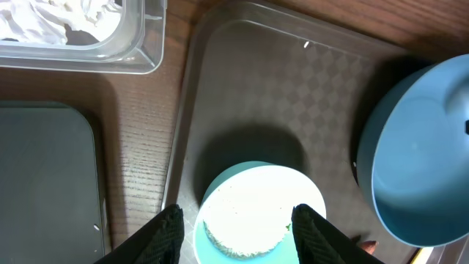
Right now, the bowl at pixel (412, 157) is 289 mm from the gripper tips.
